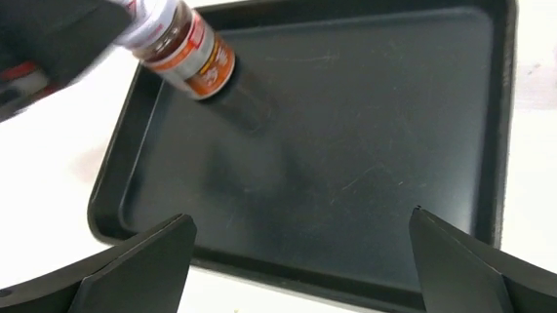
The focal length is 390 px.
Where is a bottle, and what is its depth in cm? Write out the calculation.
Pixel: (168, 36)
Edges: (151, 70), (196, 12)
Size in pixels = √((196 - 151)² + (70 - 12)²) = 73 px
True size ≈ 6.0 cm
Depth = focal length · true size / size in pixels = 390 · 6.0 / 73 = 32.1 cm
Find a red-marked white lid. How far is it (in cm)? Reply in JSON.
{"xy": [150, 4], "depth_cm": 28.4}
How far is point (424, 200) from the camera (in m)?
0.256
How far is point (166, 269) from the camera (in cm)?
12.1
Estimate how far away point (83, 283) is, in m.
0.082
